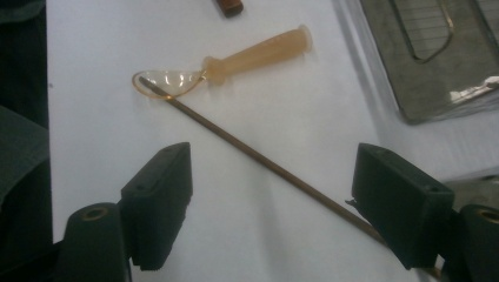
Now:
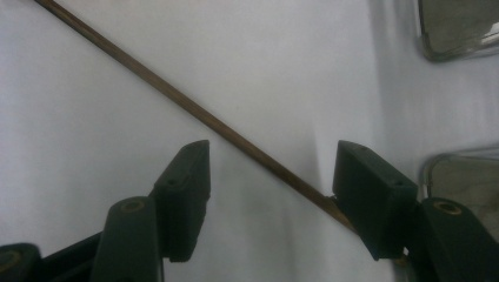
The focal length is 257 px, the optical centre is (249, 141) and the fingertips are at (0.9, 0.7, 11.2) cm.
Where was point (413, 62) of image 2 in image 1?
[398, 126]
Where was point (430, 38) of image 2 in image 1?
[405, 111]
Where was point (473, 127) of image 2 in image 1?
[447, 165]
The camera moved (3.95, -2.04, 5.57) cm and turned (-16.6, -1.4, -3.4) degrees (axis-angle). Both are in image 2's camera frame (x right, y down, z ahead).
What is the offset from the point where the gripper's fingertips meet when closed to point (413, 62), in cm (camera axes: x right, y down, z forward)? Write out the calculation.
In image 1: (398, 126)
Lens distortion: small
Without the rotation = (398, 126) rotated by (16.6, 1.4, 3.4) degrees = (418, 57)
Parallax in x = 418 - 413 = 5 px, too small to triangulate
Depth by eye ≈ 12.5 cm
Right of the camera = (x - centre x) · depth / focal length = (413 - 249) · 12.5 / 257 = 8.0 cm
Down from the camera = (y - centre y) · depth / focal length = (62 - 141) · 12.5 / 257 = -3.8 cm
Offset = (right, down, depth) - fingertips = (8.0, -3.8, 12.5) - (0.9, 0.7, 11.2) = (7.1, -4.5, 1.3) cm
If I closed now, would that point be between the fingertips? no
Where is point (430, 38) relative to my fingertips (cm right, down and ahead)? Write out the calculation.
In image 1: (405, 111)
Lens distortion: small
Without the rotation = (405, 111) rotated by (16.6, 1.4, 3.4) degrees = (430, 40)
Parallax in y = 40 - 38 = 2 px, too small to triangulate
Depth by eye ≈ 11.8 cm
Right of the camera = (x - centre x) · depth / focal length = (430 - 249) · 11.8 / 257 = 8.3 cm
Down from the camera = (y - centre y) · depth / focal length = (38 - 141) · 11.8 / 257 = -4.7 cm
Offset = (right, down, depth) - fingertips = (8.3, -4.7, 11.8) - (0.9, 0.7, 11.2) = (7.4, -5.4, 0.6) cm
If I closed now, would that point be between the fingertips? no
